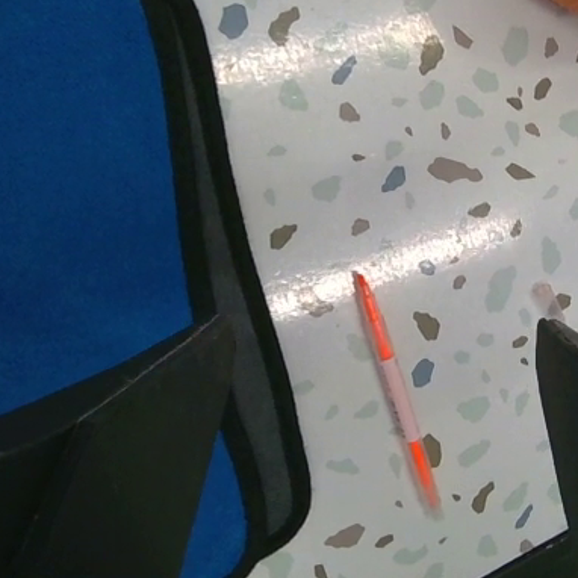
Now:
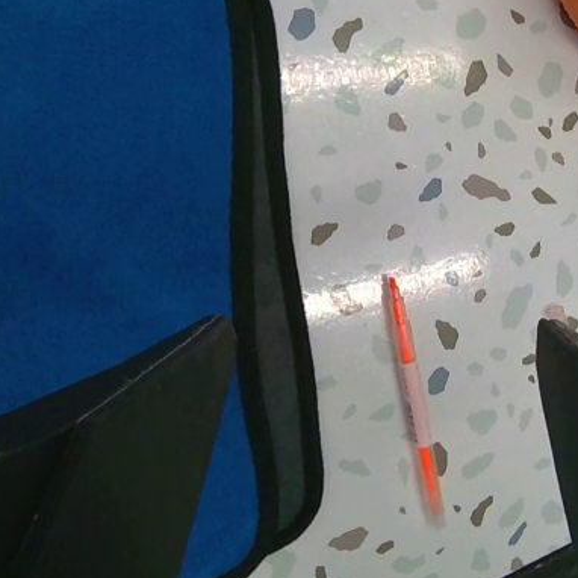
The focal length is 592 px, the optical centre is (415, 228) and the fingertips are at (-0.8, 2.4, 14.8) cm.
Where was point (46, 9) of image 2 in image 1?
out of view
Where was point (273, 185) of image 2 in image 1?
[221, 194]
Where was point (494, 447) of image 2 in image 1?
[489, 433]
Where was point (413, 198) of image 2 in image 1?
[376, 190]
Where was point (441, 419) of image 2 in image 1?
[430, 411]
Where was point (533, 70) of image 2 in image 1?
[495, 38]
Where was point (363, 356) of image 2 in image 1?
[340, 356]
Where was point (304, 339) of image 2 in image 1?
[275, 346]
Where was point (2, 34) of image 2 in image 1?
out of view
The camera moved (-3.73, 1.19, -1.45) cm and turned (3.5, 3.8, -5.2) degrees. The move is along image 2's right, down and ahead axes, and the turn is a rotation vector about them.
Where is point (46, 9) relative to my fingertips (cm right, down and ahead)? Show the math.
Same point in image 1: out of view, so can't triangulate
Depth by eye ≈ 21.7 cm
Right of the camera ≈ -13.7 cm
Down from the camera ≈ -8.1 cm
From the fingertips = (right, down, depth) - fingertips = (-13.7, -8.1, 21.7) - (-0.8, 2.4, 14.8) = (-12.9, -10.5, 6.9) cm
Between the fingers? no
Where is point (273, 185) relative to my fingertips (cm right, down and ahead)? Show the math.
Same point in image 1: (221, 194)
Lens distortion: small
Corrected for the turn = (221, 194) rotated by (-3.5, -3.8, 5.2) degrees = (179, 210)
Shift in x = 179 - 273 = -94 px
Pixels from centre = 179 - 415 = -236 px
Depth = (focal length * move right - pixels from centre * move ahead) / shift = (592 * (-3.73) - (-236) * (-1.45)) / (-94) = (-2208.16 - 342.2) / (-94) = -2550.36 / (-94) = 27.1 cm
Right of the camera = (x - centre x) * depth / focal length = (273 - 415) * 27.1 / 592 = -6.5 cm
Down from the camera = (y - centre y) * depth / focal length = (185 - 228) * 27.1 / 592 = -2.0 cm
From the fingertips = (right, down, depth) - fingertips = (-6.5, -2.0, 27.1) - (-0.8, 2.4, 14.8) = (-5.7, -4.4, 12.3) cm
Between the fingers? no
